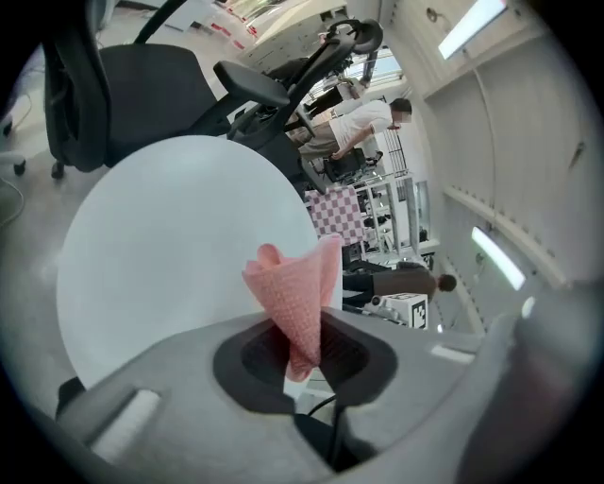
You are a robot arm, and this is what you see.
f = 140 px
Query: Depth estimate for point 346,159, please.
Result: 257 centimetres
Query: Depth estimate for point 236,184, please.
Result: 19 centimetres
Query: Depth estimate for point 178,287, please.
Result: 11 centimetres
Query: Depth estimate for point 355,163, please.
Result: 258 centimetres
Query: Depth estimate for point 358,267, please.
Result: 182 centimetres
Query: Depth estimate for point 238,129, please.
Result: 53 centimetres
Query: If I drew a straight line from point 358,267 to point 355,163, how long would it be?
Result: 208 centimetres
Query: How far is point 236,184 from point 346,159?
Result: 299 centimetres
